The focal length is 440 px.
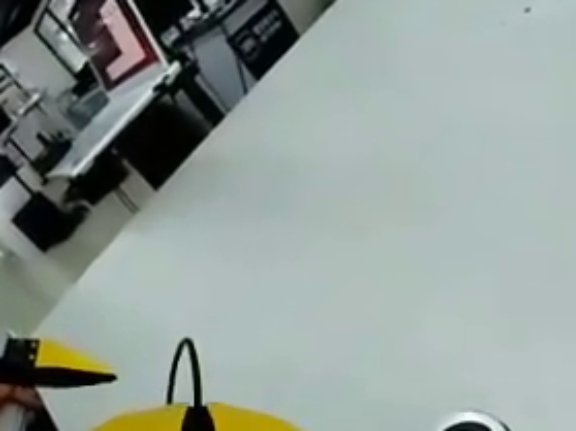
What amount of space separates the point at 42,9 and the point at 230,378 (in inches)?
203.08

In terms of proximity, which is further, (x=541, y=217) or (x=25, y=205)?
(x=25, y=205)

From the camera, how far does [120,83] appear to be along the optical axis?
2.667 ft

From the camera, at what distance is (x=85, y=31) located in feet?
2.562

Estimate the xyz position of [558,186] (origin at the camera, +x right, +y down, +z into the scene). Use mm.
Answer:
(174, -15, 239)

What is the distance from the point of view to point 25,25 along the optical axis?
13.266 feet

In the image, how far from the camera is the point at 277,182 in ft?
1.449

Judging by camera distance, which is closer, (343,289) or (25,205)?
(343,289)

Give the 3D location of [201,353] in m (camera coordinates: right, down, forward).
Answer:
(-0.061, 0.104, 0.309)

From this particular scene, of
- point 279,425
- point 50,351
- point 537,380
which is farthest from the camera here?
point 50,351

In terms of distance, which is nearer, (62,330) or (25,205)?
(62,330)

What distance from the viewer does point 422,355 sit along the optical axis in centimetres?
21.8

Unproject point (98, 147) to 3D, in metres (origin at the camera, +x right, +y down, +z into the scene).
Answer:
(-0.290, -0.104, 0.621)

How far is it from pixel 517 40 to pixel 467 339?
0.321 meters

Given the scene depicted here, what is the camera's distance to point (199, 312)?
0.350m

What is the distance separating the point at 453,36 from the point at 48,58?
4.978 metres

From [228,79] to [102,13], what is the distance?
1.407 metres

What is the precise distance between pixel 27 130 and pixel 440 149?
14.032ft

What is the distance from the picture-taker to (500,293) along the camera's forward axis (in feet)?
0.710

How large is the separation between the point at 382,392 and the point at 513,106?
0.245 m

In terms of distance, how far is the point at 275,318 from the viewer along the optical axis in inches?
11.81

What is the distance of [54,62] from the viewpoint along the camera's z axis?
166.87 inches

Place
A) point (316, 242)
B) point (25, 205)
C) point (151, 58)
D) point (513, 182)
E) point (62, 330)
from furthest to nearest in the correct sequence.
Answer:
point (25, 205) → point (151, 58) → point (62, 330) → point (316, 242) → point (513, 182)
